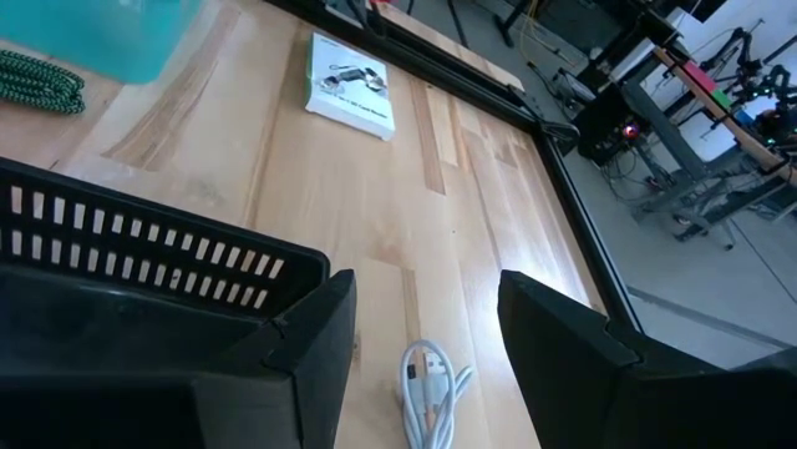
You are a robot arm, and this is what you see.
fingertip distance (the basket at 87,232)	6.1 inches
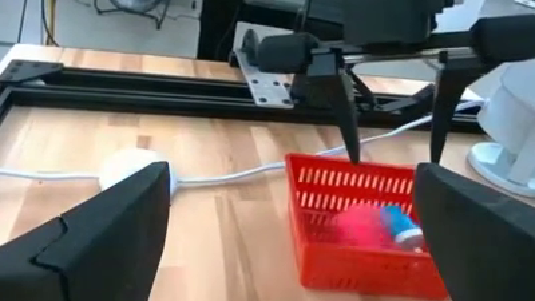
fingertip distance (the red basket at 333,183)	12.1 inches
